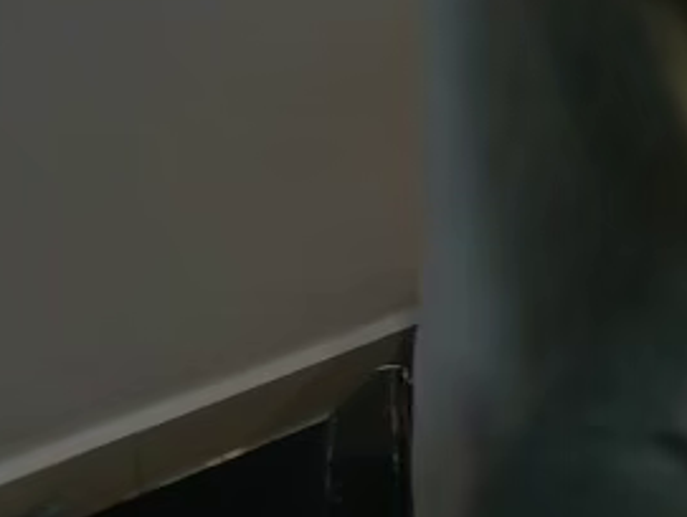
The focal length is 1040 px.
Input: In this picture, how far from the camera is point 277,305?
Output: 75 cm
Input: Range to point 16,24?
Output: 47 cm
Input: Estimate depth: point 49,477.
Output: 72 cm
